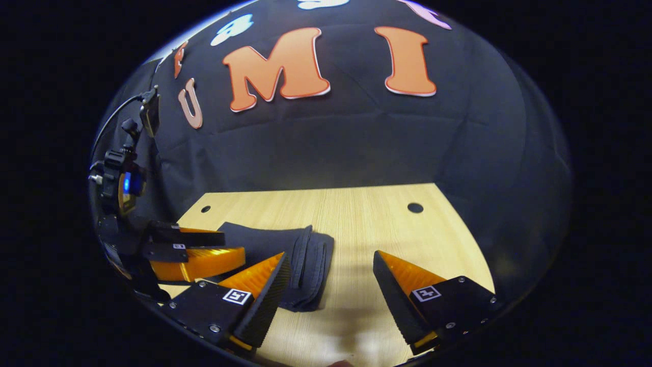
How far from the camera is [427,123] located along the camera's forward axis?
200 millimetres

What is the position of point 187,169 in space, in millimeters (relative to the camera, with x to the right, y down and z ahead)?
(-497, -73, 418)

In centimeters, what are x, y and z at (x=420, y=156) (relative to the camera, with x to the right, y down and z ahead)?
(16.2, -6.1, 24.2)

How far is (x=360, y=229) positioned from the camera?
215mm

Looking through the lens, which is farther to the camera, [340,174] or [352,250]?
[340,174]

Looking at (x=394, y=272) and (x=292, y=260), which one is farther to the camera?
(x=292, y=260)

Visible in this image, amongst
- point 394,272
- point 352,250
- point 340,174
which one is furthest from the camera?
point 340,174

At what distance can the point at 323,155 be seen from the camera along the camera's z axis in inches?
10.93

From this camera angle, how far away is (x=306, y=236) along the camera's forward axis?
188 mm

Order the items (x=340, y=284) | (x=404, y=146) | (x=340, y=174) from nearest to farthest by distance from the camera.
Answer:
(x=340, y=284) → (x=404, y=146) → (x=340, y=174)

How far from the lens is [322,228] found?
0.758 feet

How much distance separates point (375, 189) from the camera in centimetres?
29.3

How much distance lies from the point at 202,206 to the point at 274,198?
24.3 centimetres

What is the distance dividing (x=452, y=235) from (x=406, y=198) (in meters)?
0.111

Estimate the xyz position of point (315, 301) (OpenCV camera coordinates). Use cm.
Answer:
(-1.2, 12.7, 12.3)

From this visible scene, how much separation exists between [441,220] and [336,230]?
0.517ft

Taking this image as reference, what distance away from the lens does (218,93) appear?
210mm

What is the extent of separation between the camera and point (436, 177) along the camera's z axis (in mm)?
262

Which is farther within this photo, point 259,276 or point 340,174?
point 340,174

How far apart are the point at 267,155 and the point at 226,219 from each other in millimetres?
176

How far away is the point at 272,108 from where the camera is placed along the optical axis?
227 millimetres

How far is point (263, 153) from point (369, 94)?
0.226 metres

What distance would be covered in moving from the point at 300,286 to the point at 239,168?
1.037 feet
